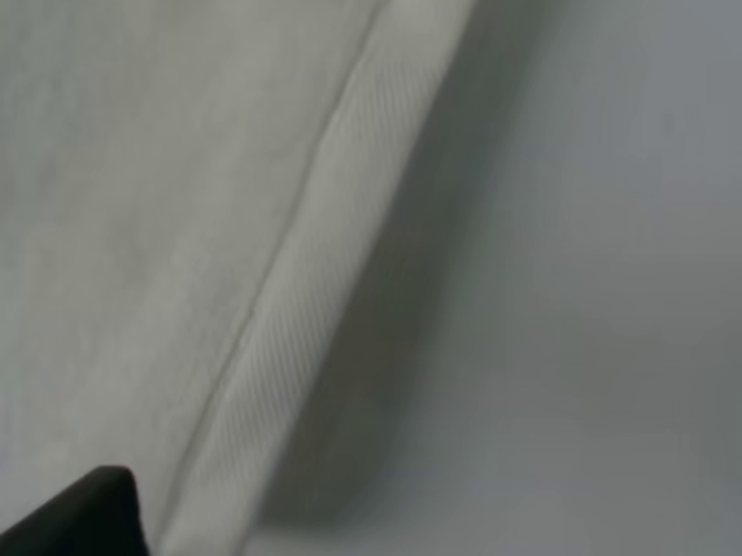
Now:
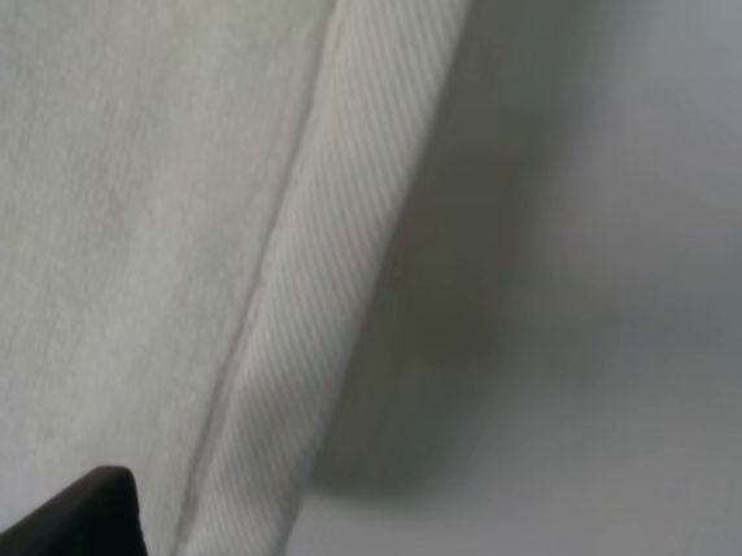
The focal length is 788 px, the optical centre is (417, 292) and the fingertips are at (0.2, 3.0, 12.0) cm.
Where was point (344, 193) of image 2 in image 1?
[324, 254]
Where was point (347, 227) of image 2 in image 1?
[324, 278]
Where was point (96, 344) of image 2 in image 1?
[109, 363]
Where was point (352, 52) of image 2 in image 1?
[335, 161]
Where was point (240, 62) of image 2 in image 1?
[253, 163]
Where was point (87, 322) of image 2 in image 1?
[103, 346]
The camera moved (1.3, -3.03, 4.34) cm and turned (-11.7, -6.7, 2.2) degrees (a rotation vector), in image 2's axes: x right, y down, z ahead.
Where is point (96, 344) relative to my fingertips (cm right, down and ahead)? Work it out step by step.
In image 1: (109, 363)
Lens distortion: small
With the camera's turn undone = (109, 363) rotated by (11.7, 6.7, -2.2) degrees = (211, 211)
Shift in y = 211 - 344 = -133 px
Pixels from centre = 211 - 292 = -81 px
Depth = (focal length * move down - pixels from centre * move ahead) / shift = (788 * (-3.03) - (-81) * 4.34) / (-133) = (-2387.64 - (-351.54)) / (-133) = -2036.1 / (-133) = 15.3 cm
Right of the camera = (x - centre x) * depth / focal length = (96 - 417) * 15.3 / 788 = -6.2 cm
Down from the camera = (y - centre y) * depth / focal length = (344 - 292) * 15.3 / 788 = 1.0 cm
From the fingertips = (right, down, depth) - fingertips = (-6.2, 1.0, 15.3) - (0.2, 3.0, 12.0) = (-6.4, -2.0, 3.3) cm
Between the fingers? no
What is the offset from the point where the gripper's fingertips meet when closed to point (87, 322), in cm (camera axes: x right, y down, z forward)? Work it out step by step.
In image 1: (103, 346)
Lens distortion: small
With the camera's turn undone = (103, 346) rotated by (11.7, 6.7, -2.2) degrees = (203, 195)
Shift in y = 195 - 322 = -127 px
Pixels from centre = 195 - 292 = -97 px
Depth = (focal length * move down - pixels from centre * move ahead) / shift = (788 * (-3.03) - (-97) * 4.34) / (-127) = (-2387.64 - (-420.98)) / (-127) = -1966.66 / (-127) = 15.5 cm
Right of the camera = (x - centre x) * depth / focal length = (87 - 417) * 15.5 / 788 = -6.5 cm
Down from the camera = (y - centre y) * depth / focal length = (322 - 292) * 15.5 / 788 = 0.6 cm
From the fingertips = (right, down, depth) - fingertips = (-6.5, 0.6, 15.5) - (0.2, 3.0, 12.0) = (-6.7, -2.4, 3.5) cm
Between the fingers? no
